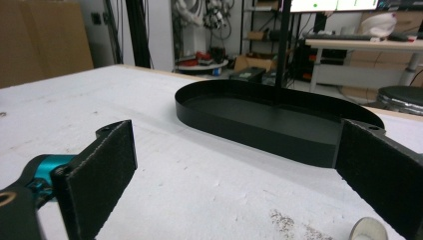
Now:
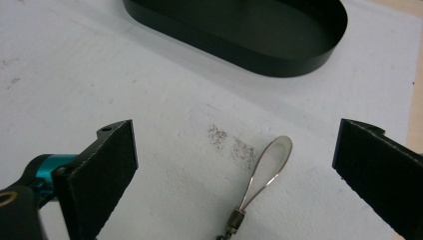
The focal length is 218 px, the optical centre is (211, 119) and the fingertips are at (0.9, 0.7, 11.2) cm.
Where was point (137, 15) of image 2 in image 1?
[187, 119]
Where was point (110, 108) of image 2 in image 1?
[160, 190]
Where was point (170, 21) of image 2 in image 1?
[220, 121]
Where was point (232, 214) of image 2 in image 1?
out of view
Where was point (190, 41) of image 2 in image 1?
[237, 139]
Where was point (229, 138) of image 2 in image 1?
[298, 225]
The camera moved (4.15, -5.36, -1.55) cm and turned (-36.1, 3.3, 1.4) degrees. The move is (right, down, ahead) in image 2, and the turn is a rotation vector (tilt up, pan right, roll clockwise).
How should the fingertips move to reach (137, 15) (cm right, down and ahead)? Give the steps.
In image 1: (187, 119)
Lens distortion: small
Without the rotation = (187, 119) rotated by (36.1, -3.3, -1.4) degrees = (164, -40)
Parallax in y = -40 - 15 = -55 px
Pixels from centre = -40 - 119 = -159 px
Depth = (focal length · move down - pixels from centre · move ahead) / parallax = (218 · (-5.36) - (-159) · (-1.55)) / (-55) = (-1168.48 - 246.45) / (-55) = -1414.93 / (-55) = 25.7 cm
Right of the camera = (x - centre x) · depth / focal length = (137 - 211) · 25.7 / 218 = -8.7 cm
Down from the camera = (y - centre y) · depth / focal length = (15 - 119) · 25.7 / 218 = -12.3 cm
Offset = (right, down, depth) - fingertips = (-8.7, -12.3, 25.7) - (0.9, 0.7, 11.2) = (-9.6, -13.0, 14.5) cm
Would closing now pinch that exact spot? no
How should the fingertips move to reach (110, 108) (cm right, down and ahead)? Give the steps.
In image 1: (160, 190)
Lens distortion: small
Without the rotation = (160, 190) rotated by (36.1, -3.3, -1.4) degrees = (146, 49)
Parallax in y = 49 - 108 = -59 px
Pixels from centre = 49 - 119 = -70 px
Depth = (focal length · move down - pixels from centre · move ahead) / parallax = (218 · (-5.36) - (-70) · (-1.55)) / (-59) = (-1168.48 - 108.5) / (-59) = -1276.98 / (-59) = 21.6 cm
Right of the camera = (x - centre x) · depth / focal length = (110 - 211) · 21.6 / 218 = -10.0 cm
Down from the camera = (y - centre y) · depth / focal length = (108 - 119) · 21.6 / 218 = -1.1 cm
Offset = (right, down, depth) - fingertips = (-10.0, -1.1, 21.6) - (0.9, 0.7, 11.2) = (-10.9, -1.8, 10.4) cm
Would closing now pinch that exact spot? no
